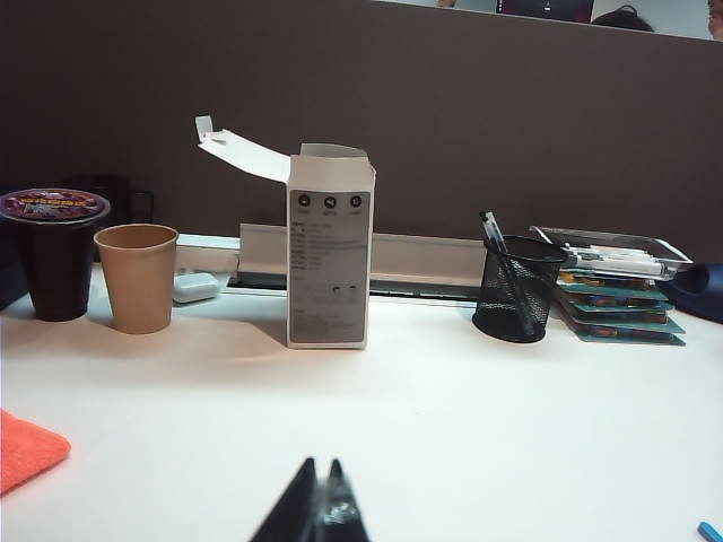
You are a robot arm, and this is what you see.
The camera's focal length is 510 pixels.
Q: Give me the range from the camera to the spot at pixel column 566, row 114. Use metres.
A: Approx. 0.698 metres
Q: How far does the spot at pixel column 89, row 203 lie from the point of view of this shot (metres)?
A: Approx. 0.507 metres
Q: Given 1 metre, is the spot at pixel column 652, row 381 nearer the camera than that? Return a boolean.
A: True
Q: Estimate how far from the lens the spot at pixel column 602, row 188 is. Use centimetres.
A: Approx. 74.3 centimetres
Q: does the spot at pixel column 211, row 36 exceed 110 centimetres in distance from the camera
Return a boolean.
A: False
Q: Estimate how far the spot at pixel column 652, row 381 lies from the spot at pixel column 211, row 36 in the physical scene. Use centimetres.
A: Approx. 63.7 centimetres
